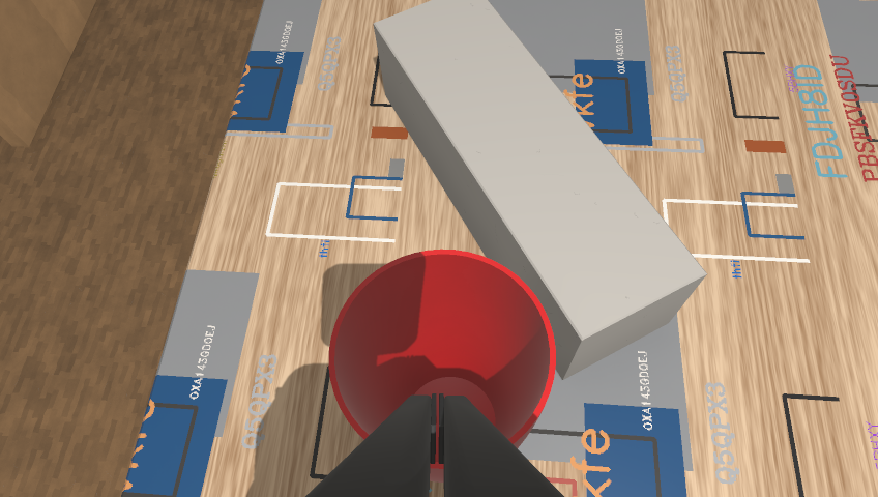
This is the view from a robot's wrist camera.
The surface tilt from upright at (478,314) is 5°.
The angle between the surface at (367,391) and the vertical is 7°.
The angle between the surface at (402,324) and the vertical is 6°.
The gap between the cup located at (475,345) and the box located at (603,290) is 2.4 cm.
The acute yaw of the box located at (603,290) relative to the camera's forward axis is 23°.
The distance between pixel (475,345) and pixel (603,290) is 6.2 cm.
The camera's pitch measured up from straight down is 28°.
